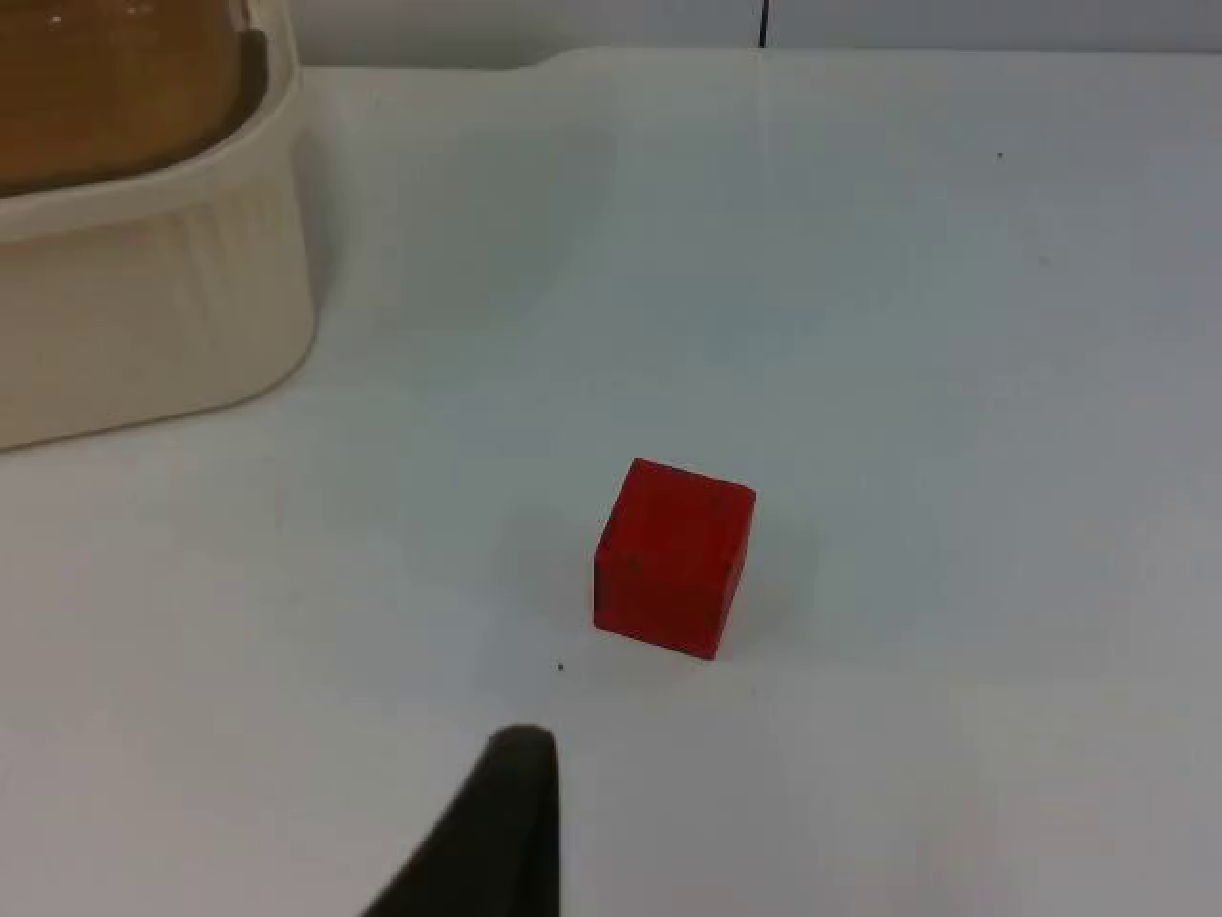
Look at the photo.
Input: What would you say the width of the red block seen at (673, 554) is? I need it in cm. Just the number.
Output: 5.1
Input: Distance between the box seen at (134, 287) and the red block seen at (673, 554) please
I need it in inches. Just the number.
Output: 9.2
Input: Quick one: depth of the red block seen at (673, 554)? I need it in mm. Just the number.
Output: 410
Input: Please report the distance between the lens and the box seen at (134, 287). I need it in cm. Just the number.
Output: 45.4
